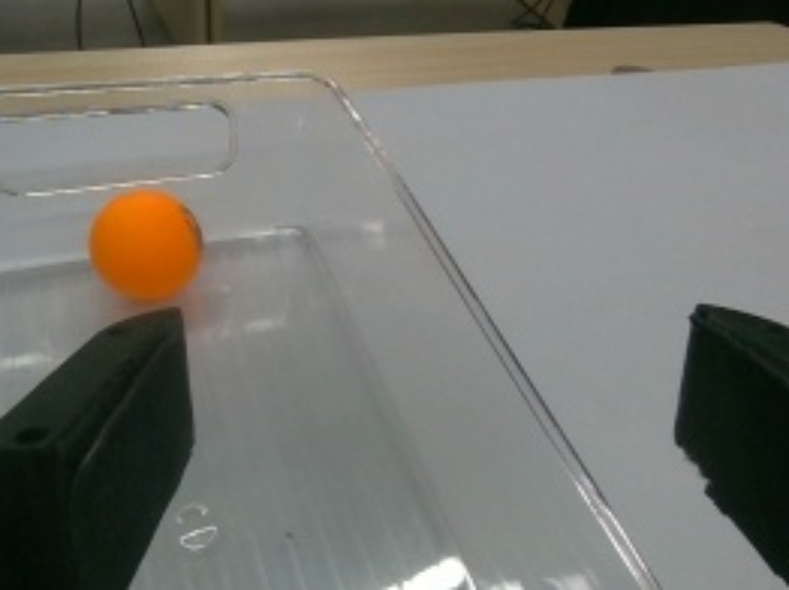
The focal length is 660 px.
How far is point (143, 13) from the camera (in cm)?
154.5
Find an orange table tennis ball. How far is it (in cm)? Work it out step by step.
Pixel: (146, 233)
Endpoints: (91, 245), (200, 245)
Apparent span = 200 - 91 = 109 px
Real span: about 3.7 cm
Distance from the camera = focal length * real span / apparent span = 660 * 3.7 / 109 = 22.4 cm
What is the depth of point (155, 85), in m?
0.221
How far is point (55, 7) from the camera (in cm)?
156.0
